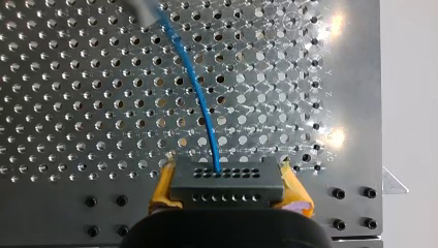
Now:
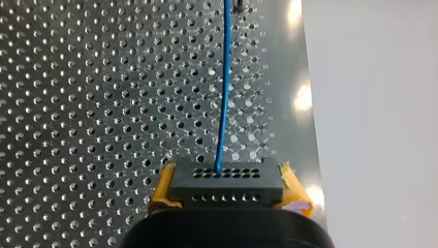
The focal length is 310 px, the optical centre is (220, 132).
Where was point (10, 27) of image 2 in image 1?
out of view
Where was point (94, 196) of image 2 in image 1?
[120, 96]
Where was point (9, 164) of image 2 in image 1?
[23, 58]
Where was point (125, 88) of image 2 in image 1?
out of view
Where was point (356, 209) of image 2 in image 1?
[415, 121]
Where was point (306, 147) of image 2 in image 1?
[366, 45]
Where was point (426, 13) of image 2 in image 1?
out of view
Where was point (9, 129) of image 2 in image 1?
[20, 16]
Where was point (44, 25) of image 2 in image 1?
out of view
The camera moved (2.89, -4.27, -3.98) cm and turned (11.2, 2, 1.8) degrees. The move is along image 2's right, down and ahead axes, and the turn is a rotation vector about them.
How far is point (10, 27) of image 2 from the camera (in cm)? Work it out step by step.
Same point in image 1: out of view, so can't triangulate
Depth by eye ≈ 36.6 cm
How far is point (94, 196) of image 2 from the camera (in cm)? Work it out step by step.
Same point in image 1: (120, 96)
Lens distortion: small
Corrected for the turn = (120, 96) rotated by (-11.2, -2, -1.8) degrees = (108, 160)
Parallax in y = 160 - 196 = -36 px
Pixels from centre = 160 - 132 = 28 px
Depth = (focal length * move down - pixels from centre * move ahead) / parallax = (310 * (-4.27) - 28 * (-3.98)) / (-36) = (-1323.7 - (-111.44)) / (-36) = -1212.26 / (-36) = 33.7 cm
